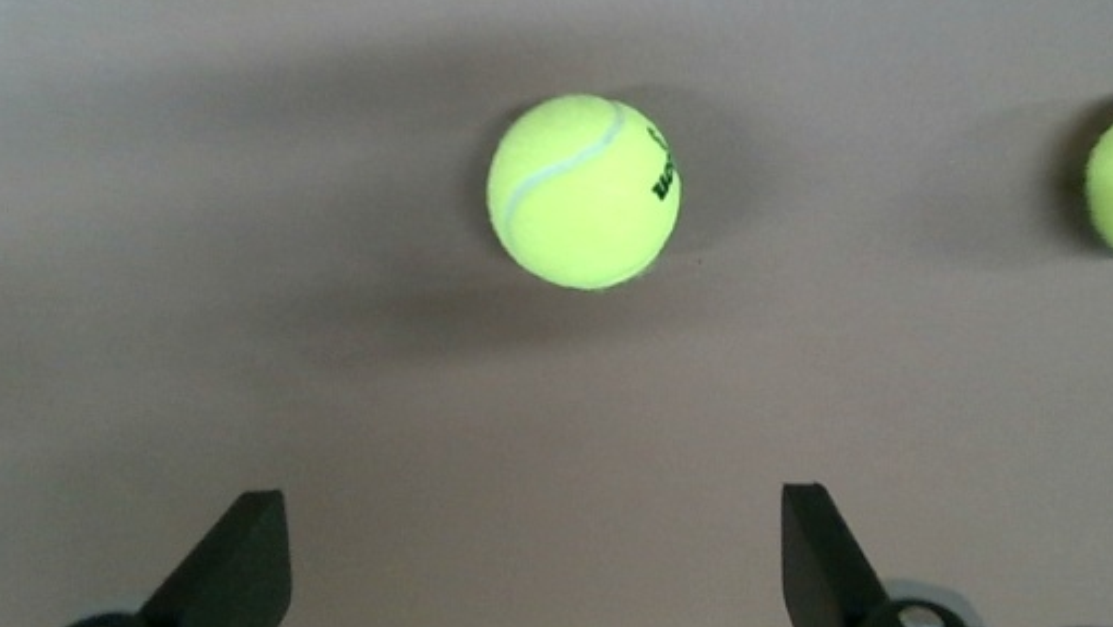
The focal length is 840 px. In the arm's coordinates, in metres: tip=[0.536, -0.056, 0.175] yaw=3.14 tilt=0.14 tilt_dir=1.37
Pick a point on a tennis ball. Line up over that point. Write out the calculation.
Tennis ball: pixel (582, 174)
Where the gripper would land: (564, 288)
Offset right in the image ≈ 0.007 m
Offset up in the image ≈ 0.041 m
Image right, in the arm's axes = (cos(yaw), sin(yaw)) = (cos(3.14), sin(3.14)) = (-1.000, 0.002)
Image up, in the arm's axes = (-sin(yaw), cos(yaw)) = (-0.002, -1.000)
Move = offset right × image right + offset up × image up = 0.007 × (-1.000, 0.002) + 0.041 × (-0.002, -1.000) = (-0.007, -0.041) m
New position = tip + move = (0.536, -0.056) + (-0.007, -0.041) = (0.529, -0.097) m
Distance to move = √((-0.007)² + (-0.041)²) = 0.042 m
Lined up before moving (within 0.02 m)? 0.042 ≥ 0.02, so no
